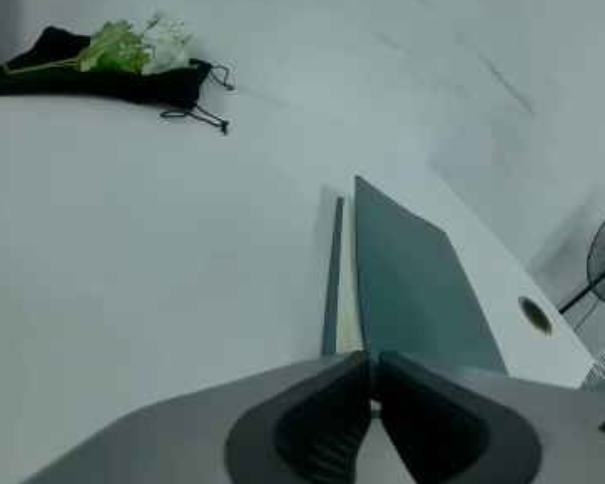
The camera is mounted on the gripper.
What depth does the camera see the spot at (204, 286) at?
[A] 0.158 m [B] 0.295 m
A
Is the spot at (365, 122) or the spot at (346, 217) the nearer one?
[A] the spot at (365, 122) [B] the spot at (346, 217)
B
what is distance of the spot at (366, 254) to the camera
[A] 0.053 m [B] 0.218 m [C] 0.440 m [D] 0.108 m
B
